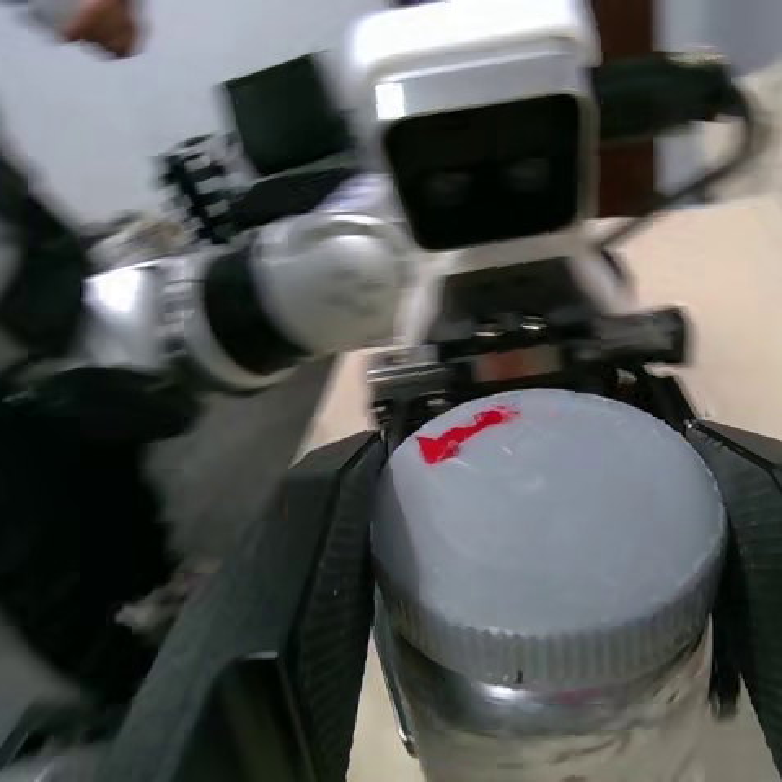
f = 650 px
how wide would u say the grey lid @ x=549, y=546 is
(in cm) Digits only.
4
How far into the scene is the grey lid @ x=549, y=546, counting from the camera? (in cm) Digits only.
8
